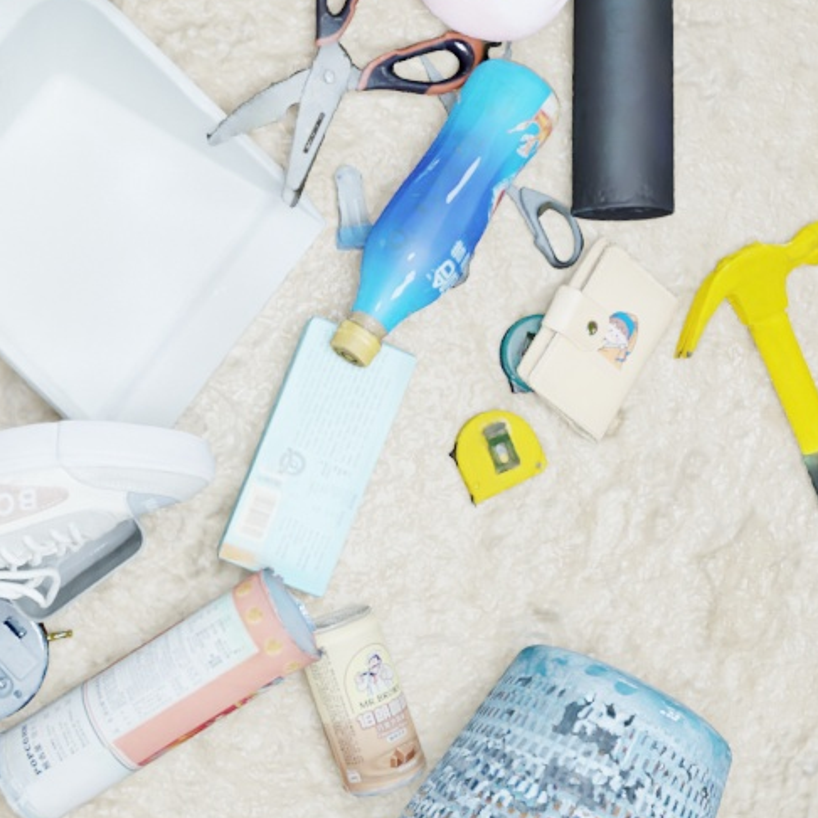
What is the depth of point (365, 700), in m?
0.992
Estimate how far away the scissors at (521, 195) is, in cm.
104.4
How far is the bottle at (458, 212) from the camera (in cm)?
98.9
